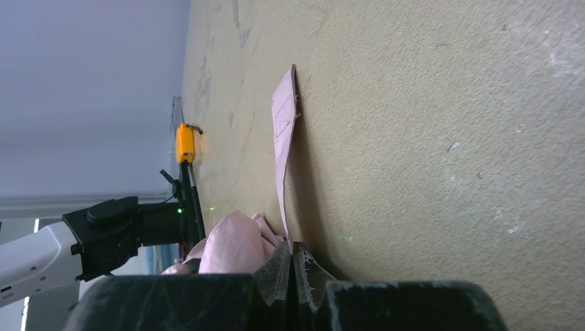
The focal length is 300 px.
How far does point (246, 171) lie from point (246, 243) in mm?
96

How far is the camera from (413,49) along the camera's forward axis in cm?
9.4

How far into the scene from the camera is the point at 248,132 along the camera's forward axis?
0.234 m

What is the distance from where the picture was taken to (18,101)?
0.528 metres

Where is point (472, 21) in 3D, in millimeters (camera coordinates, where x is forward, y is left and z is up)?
(77, -46, 39)

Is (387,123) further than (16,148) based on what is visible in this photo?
No

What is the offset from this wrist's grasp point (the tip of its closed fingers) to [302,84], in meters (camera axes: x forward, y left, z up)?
(0.011, -0.005, 0.081)

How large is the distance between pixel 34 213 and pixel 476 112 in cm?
87.1

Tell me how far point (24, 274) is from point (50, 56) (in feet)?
1.232

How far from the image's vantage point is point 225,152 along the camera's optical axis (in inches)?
11.56

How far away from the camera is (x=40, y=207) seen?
25.93 inches

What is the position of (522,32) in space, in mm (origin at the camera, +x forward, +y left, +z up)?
(67, -51, 31)

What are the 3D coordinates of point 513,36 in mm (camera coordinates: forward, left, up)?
(69, -50, 31)

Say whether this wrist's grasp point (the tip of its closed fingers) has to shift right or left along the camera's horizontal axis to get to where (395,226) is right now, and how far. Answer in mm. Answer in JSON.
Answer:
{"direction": "right", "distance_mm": 35}

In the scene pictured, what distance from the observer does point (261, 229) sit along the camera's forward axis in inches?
6.74

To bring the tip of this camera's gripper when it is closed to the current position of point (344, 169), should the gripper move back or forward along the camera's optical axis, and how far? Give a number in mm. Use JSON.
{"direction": "back", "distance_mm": 20}

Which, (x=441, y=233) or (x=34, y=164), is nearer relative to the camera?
(x=441, y=233)

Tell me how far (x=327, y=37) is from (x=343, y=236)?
9.0 centimetres

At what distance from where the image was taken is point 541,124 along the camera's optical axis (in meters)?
0.064

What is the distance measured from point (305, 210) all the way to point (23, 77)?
615 mm

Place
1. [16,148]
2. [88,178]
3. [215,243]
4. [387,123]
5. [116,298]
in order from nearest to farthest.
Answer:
[116,298] < [387,123] < [215,243] < [16,148] < [88,178]

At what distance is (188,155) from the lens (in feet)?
1.514

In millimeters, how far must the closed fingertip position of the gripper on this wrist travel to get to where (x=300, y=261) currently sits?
39

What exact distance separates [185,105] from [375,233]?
0.527 metres

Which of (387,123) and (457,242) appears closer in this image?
(457,242)

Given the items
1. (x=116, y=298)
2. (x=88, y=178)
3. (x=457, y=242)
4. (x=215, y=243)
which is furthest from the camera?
(x=88, y=178)

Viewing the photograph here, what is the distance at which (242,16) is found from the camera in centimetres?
24.7
